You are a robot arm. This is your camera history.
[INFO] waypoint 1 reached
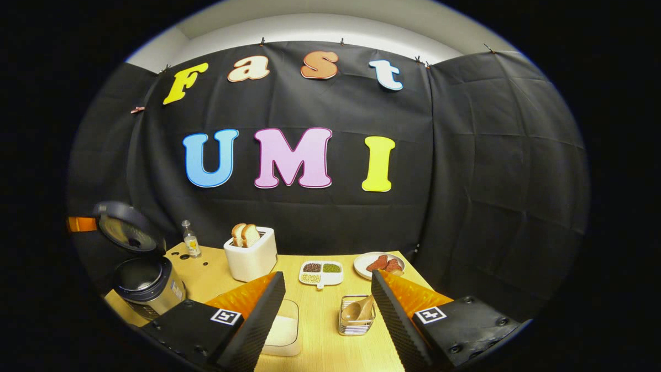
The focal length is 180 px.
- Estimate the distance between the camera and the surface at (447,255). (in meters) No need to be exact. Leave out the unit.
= 0.78
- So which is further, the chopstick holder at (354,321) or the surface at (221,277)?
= surface at (221,277)
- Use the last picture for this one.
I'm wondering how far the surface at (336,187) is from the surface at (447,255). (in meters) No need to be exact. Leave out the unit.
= 0.77
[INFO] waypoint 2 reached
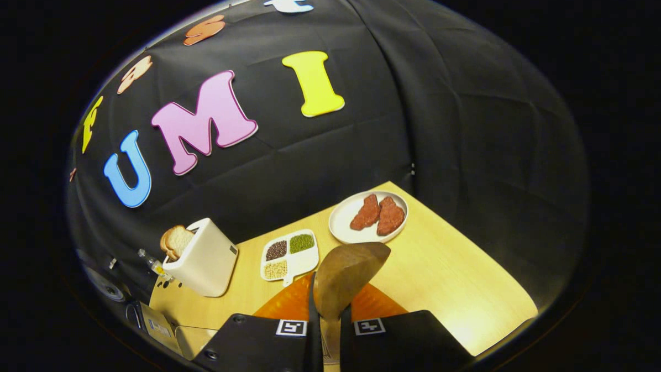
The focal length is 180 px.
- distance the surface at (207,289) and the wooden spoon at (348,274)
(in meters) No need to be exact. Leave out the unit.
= 0.46
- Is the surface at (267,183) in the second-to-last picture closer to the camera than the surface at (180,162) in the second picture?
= No
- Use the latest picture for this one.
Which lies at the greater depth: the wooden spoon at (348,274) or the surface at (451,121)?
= surface at (451,121)
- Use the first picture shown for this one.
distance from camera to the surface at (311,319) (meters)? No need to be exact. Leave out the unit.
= 0.34
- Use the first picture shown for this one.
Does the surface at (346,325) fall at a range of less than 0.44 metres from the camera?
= Yes
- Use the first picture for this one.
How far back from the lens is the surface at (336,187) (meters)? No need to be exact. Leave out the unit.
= 0.85
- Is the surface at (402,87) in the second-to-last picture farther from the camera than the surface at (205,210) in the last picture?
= Yes
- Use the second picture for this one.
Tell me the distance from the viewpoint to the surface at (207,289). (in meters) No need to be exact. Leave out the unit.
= 0.29
